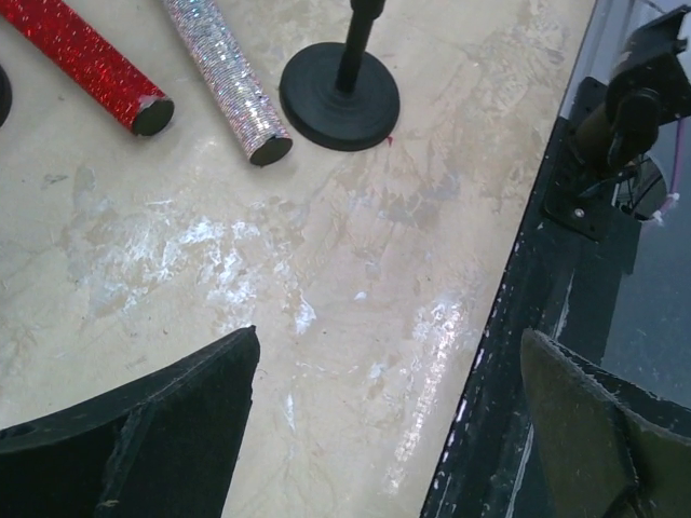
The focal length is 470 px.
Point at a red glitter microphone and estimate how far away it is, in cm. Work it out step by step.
Location: (58, 26)
Opposite edges: (66, 73), (100, 35)
Size in the image = √((100 − 66)² + (73 − 35)²) = 51 px
Physical size ≈ 3.8 cm
Distance = focal length × physical size ÷ size in the image = 470 × 3.8 ÷ 51 = 35.0 cm
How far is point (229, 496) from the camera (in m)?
0.30
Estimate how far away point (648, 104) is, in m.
0.38
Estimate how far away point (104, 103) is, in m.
0.34
